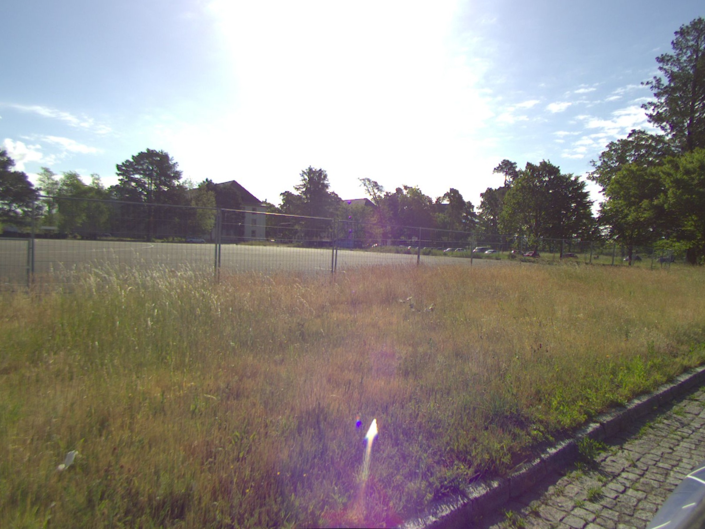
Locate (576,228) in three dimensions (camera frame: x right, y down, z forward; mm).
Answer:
(23870, -3707, 46645)

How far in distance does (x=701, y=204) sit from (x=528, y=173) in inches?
720

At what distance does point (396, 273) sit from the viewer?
34.5 feet

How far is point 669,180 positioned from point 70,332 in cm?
4816

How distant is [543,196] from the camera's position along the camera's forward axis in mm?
51332

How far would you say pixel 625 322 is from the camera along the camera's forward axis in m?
6.93

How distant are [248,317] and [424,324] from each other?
2.78m

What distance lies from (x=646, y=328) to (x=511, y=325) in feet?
8.50

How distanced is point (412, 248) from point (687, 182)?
3544 centimetres

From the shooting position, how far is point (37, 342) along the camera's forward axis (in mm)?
4685

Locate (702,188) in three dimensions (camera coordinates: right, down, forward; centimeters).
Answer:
(2847, -591, 3570)

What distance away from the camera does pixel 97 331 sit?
4.44m

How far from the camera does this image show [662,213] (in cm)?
3993

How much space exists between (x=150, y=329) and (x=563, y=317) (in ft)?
21.1

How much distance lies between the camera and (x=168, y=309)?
5.04m

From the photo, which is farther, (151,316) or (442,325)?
(442,325)

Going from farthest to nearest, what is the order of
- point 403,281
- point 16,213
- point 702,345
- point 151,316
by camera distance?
point 16,213 → point 403,281 → point 702,345 → point 151,316

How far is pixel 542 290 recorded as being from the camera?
366 inches

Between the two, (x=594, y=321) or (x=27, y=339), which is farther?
(x=594, y=321)

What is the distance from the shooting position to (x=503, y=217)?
55769mm

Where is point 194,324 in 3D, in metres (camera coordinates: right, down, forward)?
(-1.72, 0.63, 4.75)

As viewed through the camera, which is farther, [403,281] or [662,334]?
[403,281]

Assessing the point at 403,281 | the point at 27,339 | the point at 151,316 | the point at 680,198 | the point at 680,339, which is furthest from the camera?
the point at 680,198
